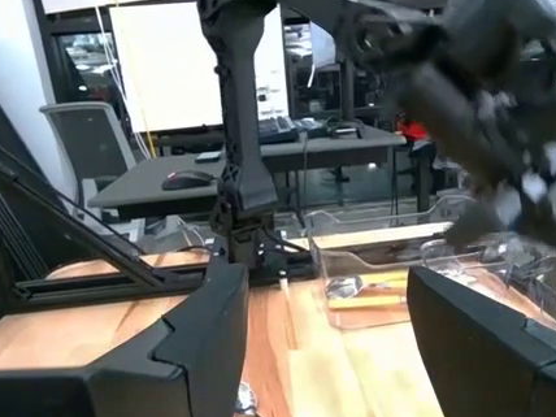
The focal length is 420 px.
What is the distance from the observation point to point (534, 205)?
0.997 feet

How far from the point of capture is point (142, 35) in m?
2.923

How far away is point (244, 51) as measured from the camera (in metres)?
0.532

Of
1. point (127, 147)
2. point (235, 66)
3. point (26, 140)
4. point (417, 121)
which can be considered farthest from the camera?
point (26, 140)

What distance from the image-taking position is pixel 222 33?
1.703 feet

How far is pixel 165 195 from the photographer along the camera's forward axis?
102.7 centimetres

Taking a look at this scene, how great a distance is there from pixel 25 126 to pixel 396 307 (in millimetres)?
3364

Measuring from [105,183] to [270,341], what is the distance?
6.554 feet

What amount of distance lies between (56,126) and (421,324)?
2.434 metres

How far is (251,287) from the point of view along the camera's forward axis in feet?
2.087

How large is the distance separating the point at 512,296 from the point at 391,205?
297.0 cm

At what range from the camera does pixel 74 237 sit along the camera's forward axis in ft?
1.988

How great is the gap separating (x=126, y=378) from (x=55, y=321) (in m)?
0.644

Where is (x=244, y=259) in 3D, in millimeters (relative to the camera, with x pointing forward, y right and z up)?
(638, -49, -76)

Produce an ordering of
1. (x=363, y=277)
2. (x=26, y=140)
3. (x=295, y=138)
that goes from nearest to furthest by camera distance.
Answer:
(x=363, y=277)
(x=295, y=138)
(x=26, y=140)

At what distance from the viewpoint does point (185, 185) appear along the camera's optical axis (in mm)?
1048

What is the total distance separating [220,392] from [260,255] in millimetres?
572

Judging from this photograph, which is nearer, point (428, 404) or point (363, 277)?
point (428, 404)

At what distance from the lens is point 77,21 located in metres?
3.330

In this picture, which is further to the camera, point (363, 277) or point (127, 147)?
point (127, 147)

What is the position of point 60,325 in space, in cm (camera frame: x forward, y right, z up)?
(58.8, -29.8, -16.0)

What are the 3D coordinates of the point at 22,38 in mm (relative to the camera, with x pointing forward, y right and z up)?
(3119, -1856, 1241)

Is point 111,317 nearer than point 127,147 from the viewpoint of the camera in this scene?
Yes
